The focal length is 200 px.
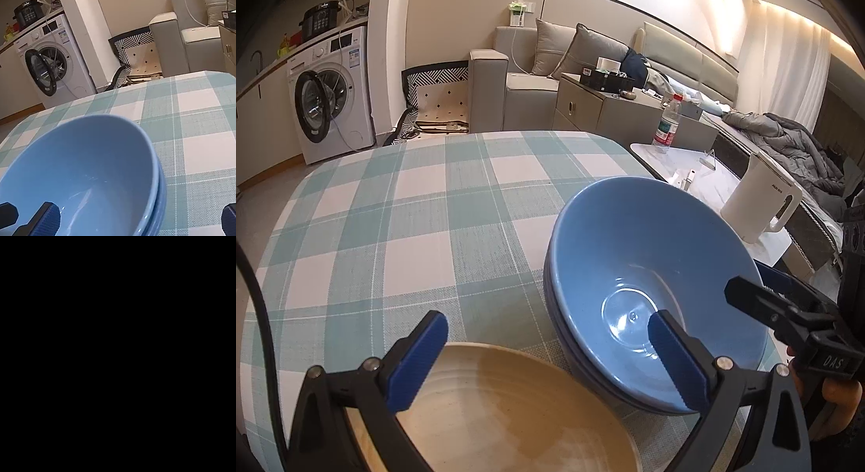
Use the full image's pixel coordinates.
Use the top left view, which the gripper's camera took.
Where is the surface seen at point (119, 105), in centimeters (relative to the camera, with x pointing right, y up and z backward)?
(0.3, 2.9, -46.3)

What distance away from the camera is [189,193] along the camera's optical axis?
0.203 metres

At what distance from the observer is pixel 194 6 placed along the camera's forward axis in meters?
1.529

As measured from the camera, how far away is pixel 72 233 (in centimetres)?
17.8

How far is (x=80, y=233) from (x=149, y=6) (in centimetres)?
206.0

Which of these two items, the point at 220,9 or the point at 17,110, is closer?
the point at 220,9

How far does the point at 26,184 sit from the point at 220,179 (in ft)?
0.723

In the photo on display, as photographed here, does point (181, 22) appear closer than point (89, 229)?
No

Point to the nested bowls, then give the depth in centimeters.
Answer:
(82, 201), 20.0 centimeters

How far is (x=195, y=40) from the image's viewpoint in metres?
1.178

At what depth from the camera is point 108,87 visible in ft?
5.873

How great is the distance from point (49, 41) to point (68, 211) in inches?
67.42

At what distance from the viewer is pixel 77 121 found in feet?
0.672

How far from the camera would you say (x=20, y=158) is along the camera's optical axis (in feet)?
0.647

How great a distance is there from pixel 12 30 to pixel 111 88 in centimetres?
153.4

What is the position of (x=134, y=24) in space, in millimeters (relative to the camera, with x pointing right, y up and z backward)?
(145, 988, -1938)

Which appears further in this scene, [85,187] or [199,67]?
[199,67]

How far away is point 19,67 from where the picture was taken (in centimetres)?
194.0
